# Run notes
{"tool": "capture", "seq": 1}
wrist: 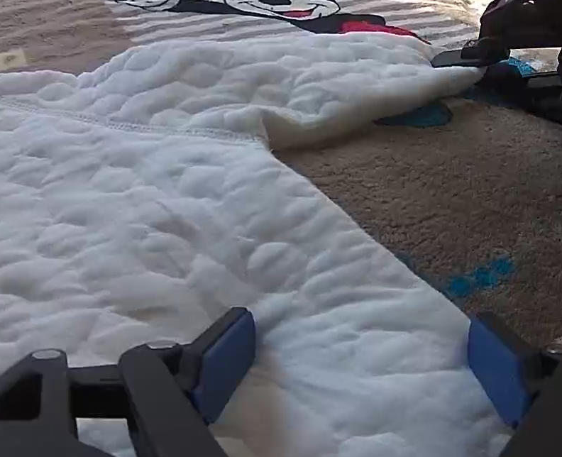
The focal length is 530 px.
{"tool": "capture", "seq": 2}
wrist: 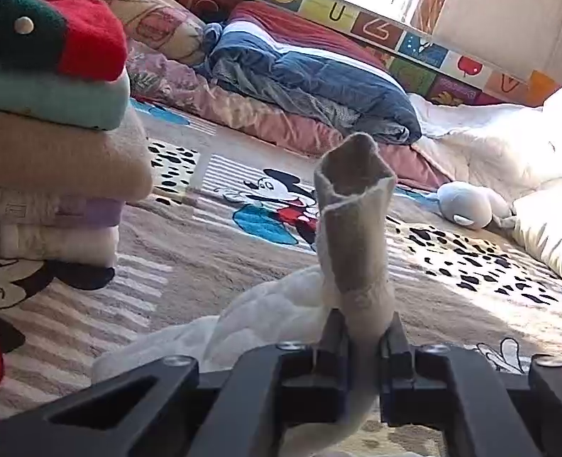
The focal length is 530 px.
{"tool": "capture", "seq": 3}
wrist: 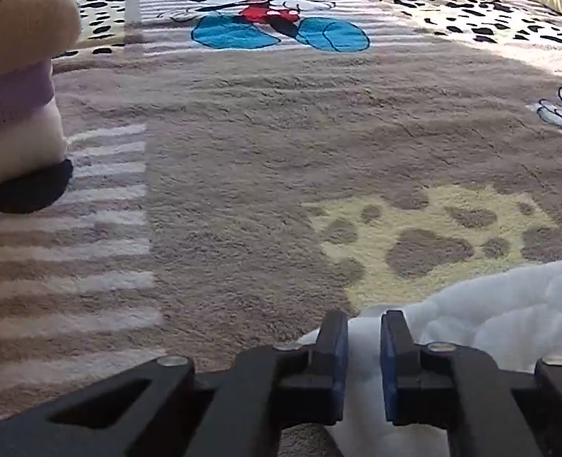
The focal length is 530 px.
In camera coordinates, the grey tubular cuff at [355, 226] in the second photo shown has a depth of 127 mm.
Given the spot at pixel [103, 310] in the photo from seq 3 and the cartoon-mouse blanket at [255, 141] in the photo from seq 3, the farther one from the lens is the cartoon-mouse blanket at [255, 141] in the photo from seq 3.
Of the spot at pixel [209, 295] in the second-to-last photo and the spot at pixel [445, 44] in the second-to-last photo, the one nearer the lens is the spot at pixel [209, 295] in the second-to-last photo.
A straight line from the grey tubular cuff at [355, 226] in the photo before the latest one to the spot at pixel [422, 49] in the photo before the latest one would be 1662 mm long.
